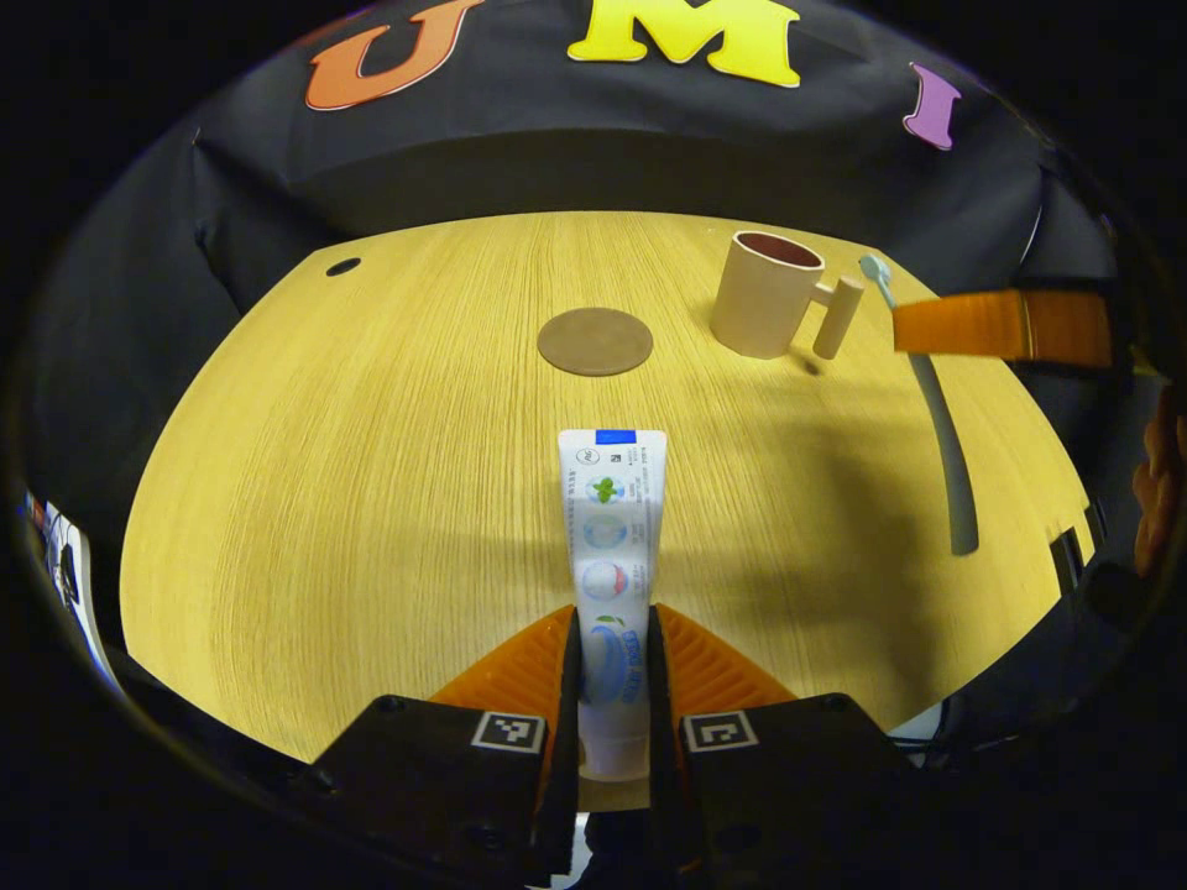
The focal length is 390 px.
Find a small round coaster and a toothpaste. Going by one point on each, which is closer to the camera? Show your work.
Small round coaster: at (592, 341), depth ≈ 29.6 cm
Toothpaste: at (615, 459), depth ≈ 11.9 cm
Depths: 11.9 < 29.6
Closer to the camera: toothpaste
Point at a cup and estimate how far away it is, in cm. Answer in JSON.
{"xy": [768, 288], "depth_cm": 24.9}
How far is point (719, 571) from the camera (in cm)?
19.5
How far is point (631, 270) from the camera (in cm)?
37.9
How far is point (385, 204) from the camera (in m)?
0.407
